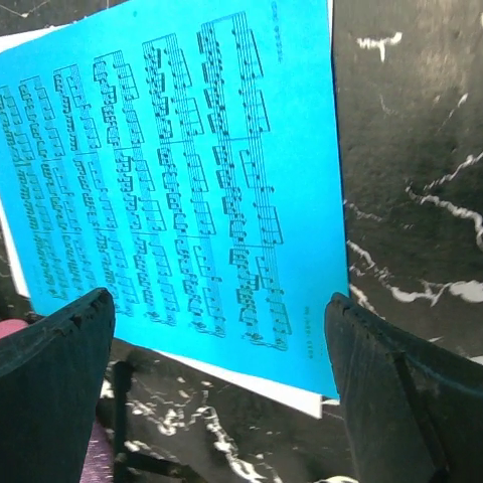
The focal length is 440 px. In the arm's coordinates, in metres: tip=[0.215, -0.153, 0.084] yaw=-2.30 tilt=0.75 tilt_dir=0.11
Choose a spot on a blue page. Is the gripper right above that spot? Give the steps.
Blue page: pixel (156, 118)
Going straight down, the gripper lands at: (306, 233)
Gap right in the image ≈ -0.091 m
Gap up in the image ≈ 0.046 m
Image right, in the arm's axes = (cos(yaw), sin(yaw)) = (cos(-2.30), sin(-2.30)) = (-0.666, -0.746)
Image up, in the arm's axes = (-sin(yaw), cos(yaw)) = (0.746, -0.666)
Move = gap right × image right + gap up × image up = -0.091 × (-0.666, -0.746) + 0.046 × (0.746, -0.666) = (0.095, 0.037) m
New position = tip + move = (0.215, -0.153) + (0.095, 0.037) = (0.310, -0.116) m
Distance to move = √(0.095² + 0.037²) = 0.102 m
Lined up (within 0.02 m)? 0.102 ≥ 0.02, so no
